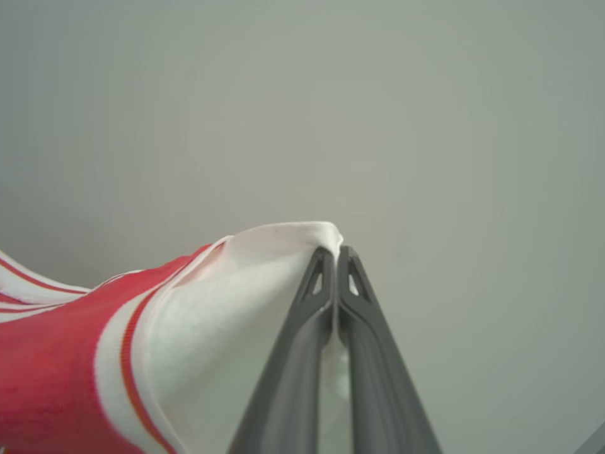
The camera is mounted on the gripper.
> Camera-to-point at <491, 304> range? No need to be exact.
Approximately 0.31 m
> distance from camera to the point at <329, 172>? No need to be exact.
Approximately 0.31 m
> Is the point at <308, 61> less than 0.47 m away from where the picture was taken? Reply YES or NO.
YES
> In the actual world, the point at <293, 137> is how far from the point at <491, 304>? No need to be exact.
Approximately 0.27 m
> I need to know: is the point at <196, 173> over 0.2 m from the camera? Reply YES or NO.
YES
> Find out if the point at <293, 137> is farther than 0.7 m from the camera
Reply YES or NO.
NO
